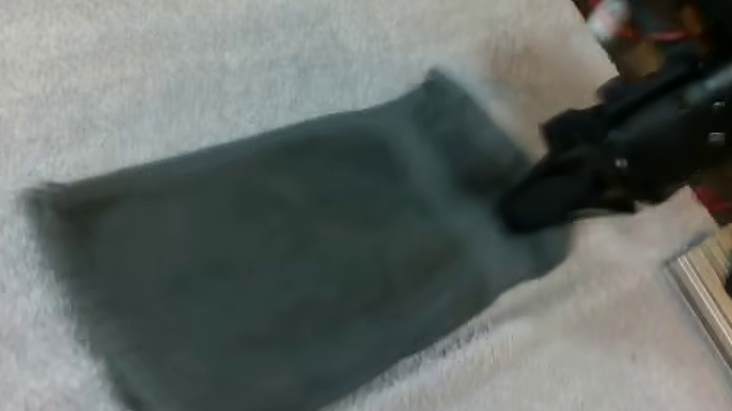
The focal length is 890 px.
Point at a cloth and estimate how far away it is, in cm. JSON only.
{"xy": [247, 279], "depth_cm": 44.1}
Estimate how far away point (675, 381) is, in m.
0.571
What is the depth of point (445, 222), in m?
0.521
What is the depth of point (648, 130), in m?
0.431
